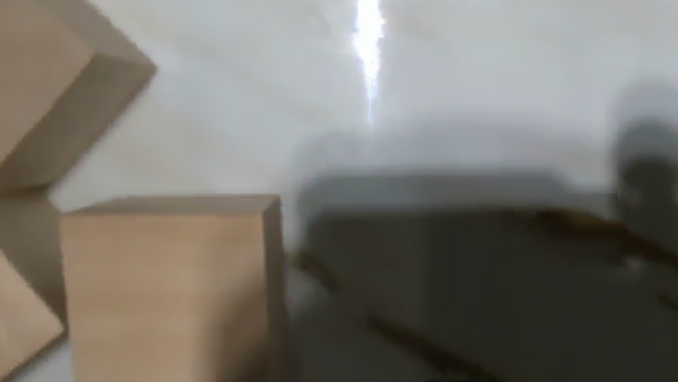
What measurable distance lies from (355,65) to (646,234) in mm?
123

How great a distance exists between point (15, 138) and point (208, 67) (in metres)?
0.078

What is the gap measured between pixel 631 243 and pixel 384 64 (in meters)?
0.112

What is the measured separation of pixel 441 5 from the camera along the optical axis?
263mm

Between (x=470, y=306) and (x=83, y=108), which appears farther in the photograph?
(x=470, y=306)

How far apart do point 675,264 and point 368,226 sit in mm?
114

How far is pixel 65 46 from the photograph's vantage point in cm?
20.5

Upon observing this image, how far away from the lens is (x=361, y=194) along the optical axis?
0.271 metres

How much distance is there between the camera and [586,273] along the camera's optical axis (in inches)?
10.75

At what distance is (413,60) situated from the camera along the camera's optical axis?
0.869ft

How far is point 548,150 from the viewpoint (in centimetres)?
26.8

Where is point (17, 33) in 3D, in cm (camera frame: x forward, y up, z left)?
(20.5, 4.3, 8.9)

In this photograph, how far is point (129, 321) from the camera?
0.716 feet

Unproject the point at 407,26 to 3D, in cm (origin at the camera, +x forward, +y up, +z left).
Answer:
(26.4, 5.8, -2.4)

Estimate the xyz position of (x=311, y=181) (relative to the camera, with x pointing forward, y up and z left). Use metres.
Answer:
(0.270, 0.004, 0.010)

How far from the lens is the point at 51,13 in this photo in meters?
0.204

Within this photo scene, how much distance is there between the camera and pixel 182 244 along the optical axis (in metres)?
0.215

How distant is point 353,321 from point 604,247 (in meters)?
0.096

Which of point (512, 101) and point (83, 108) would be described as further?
point (512, 101)

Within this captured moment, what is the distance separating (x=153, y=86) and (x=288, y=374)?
4.68 inches

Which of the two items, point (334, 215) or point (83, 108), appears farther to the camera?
point (334, 215)
